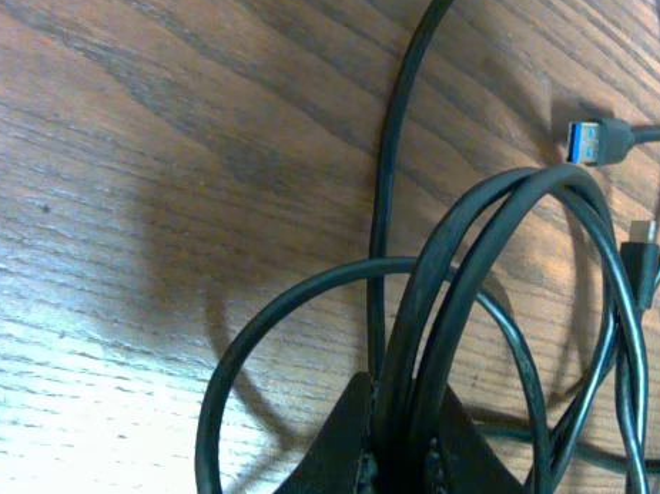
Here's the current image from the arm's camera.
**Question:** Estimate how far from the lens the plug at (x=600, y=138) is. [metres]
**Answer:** 0.151

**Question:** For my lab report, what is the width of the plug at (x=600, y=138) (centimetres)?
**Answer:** 1.4

